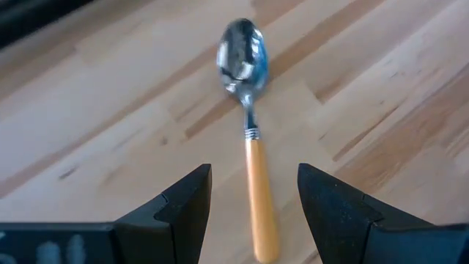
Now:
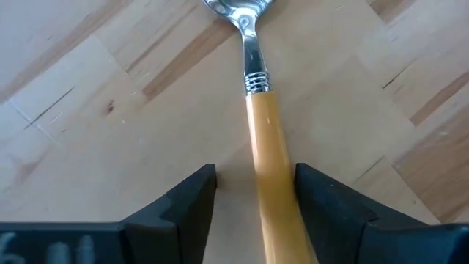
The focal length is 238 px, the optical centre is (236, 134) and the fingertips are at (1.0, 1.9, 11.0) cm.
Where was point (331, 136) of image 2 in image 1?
[290, 166]
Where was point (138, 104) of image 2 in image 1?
[181, 141]
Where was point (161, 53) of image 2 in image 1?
[196, 112]
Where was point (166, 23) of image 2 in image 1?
[200, 95]
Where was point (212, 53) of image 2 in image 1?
[226, 115]
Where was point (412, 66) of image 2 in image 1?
[334, 128]
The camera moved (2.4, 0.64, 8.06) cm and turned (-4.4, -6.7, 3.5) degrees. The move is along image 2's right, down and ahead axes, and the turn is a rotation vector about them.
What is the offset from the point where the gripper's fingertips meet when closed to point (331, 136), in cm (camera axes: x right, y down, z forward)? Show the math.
Same point in image 1: (290, 166)
Lens distortion: small
Corrected for the turn = (290, 166) rotated by (4.4, 6.7, -3.5) degrees = (321, 144)
Parallax in x = 321 − 331 = -10 px
Pixels from centre = 321 − 236 = 85 px
Depth = (focal length × move right − pixels from centre × move ahead) / parallax = (238 × 2.4 − 85 × 8.06) / (-10) = (571.2 − 685.1) / (-10) = -113.9 / (-10) = 11.4 cm
Right of the camera = (x − centre x) × depth / focal length = (331 − 236) × 11.4 / 238 = 4.6 cm
Down from the camera = (y − centre y) × depth / focal length = (136 − 134) × 11.4 / 238 = 0.1 cm
Offset = (right, down, depth) − fingertips = (4.6, 0.1, 11.4) − (1.0, 1.9, 11.0) = (3.6, -1.8, 0.4) cm
Between the fingers? maybe
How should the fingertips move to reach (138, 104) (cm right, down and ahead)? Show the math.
Same point in image 1: (181, 141)
Lens distortion: small
Corrected for the turn = (181, 141) rotated by (4.4, 6.7, -3.5) degrees = (210, 125)
Parallax in x = 210 − 138 = 72 px
Pixels from centre = 210 − 236 = -26 px
Depth = (focal length × move right − pixels from centre × move ahead) / parallax = (238 × 2.4 − (-26) × 8.06) / 72 = (571.2 − (-209.56)) / 72 = 780.76 / 72 = 10.8 cm
Right of the camera = (x − centre x) × depth / focal length = (138 − 236) × 10.8 / 238 = -4.4 cm
Down from the camera = (y − centre y) × depth / focal length = (104 − 134) × 10.8 / 238 = -1.4 cm
Offset = (right, down, depth) − fingertips = (-4.4, -1.4, 10.8) − (1.0, 1.9, 11.0) = (-5.4, -3.3, -0.2) cm
Between the fingers? no
